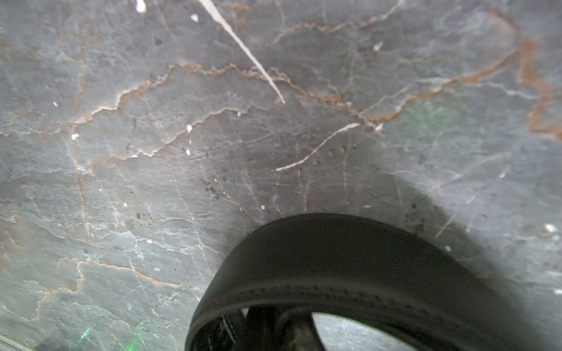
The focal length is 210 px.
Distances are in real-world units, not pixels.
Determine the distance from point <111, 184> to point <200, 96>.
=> About 6.1 cm.
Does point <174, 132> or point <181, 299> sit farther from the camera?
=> Point <181, 299>.
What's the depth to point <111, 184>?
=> About 9.2 cm.
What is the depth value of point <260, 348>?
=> About 6.3 cm.
